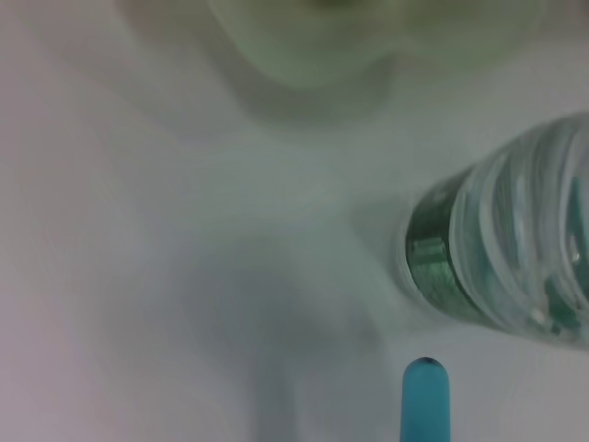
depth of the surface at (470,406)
9.5 inches
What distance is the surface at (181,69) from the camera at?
9.9 inches
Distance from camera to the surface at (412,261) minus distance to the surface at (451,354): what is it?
-1.3 inches
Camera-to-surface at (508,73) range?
10.0 inches
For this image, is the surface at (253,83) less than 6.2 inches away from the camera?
no
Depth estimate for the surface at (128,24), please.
9.9 inches
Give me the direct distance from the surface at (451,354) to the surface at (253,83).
5.8 inches
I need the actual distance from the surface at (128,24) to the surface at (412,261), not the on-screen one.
6.4 inches
